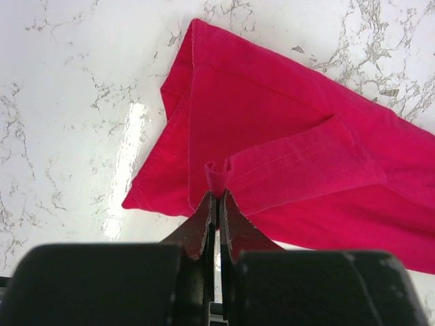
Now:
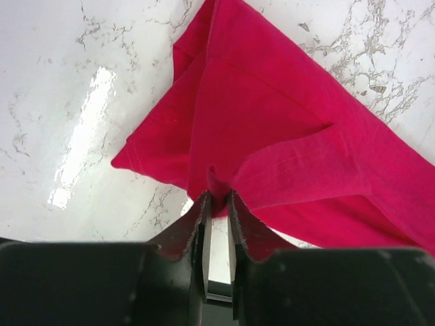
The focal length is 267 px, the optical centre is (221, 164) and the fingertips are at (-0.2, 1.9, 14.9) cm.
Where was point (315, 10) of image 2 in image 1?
[306, 32]
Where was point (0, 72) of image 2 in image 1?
[36, 143]
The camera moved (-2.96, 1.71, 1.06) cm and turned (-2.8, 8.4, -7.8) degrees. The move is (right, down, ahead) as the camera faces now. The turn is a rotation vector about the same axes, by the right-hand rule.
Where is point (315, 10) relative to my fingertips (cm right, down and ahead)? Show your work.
Match in image 1: (306, 32)
Lens distortion: small
Corrected for the turn = (306, 32) rotated by (2.8, -8.4, 7.8) degrees = (284, 31)
Parallax in x = 284 - 315 = -31 px
Pixels from centre = 284 - 221 = 63 px
Depth = (focal length * move right - pixels from centre * move ahead) / parallax = (267 * (-2.96) - 63 * 1.06) / (-31) = (-790.32 - 66.78) / (-31) = -857.1 / (-31) = 27.6 cm
Right of the camera ≈ 9.9 cm
Down from the camera ≈ -16.1 cm
Offset = (right, down, depth) - fingertips = (9.9, -16.1, 27.6) - (-0.2, 1.9, 14.9) = (10.1, -18.0, 12.7) cm
Would the fingertips close on that exact spot? no
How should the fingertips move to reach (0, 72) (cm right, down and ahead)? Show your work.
Match in image 1: (36, 143)
Lens distortion: small
Corrected for the turn = (36, 143) rotated by (2.8, -8.4, 7.8) degrees = (-24, 95)
Parallax in x = -24 - 0 = -24 px
Pixels from centre = -24 - 221 = -245 px
Depth = (focal length * move right - pixels from centre * move ahead) / parallax = (267 * (-2.96) - (-245) * 1.06) / (-24) = (-790.32 - (-259.7)) / (-24) = -530.62 / (-24) = 22.1 cm
Right of the camera ≈ -18.5 cm
Down from the camera ≈ -7.7 cm
Offset = (right, down, depth) - fingertips = (-18.5, -7.7, 22.1) - (-0.2, 1.9, 14.9) = (-18.3, -9.6, 7.2) cm
Would the fingertips close on that exact spot? no
